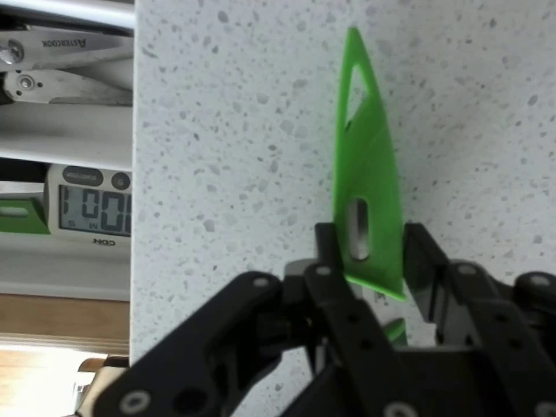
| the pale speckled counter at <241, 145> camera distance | 166 mm |
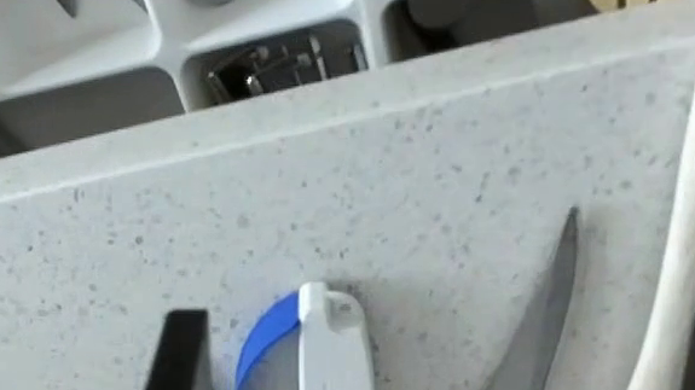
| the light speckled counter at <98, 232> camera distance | 332 mm |
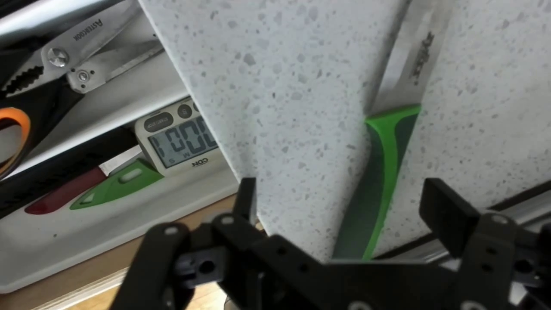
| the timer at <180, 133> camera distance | 292 mm |
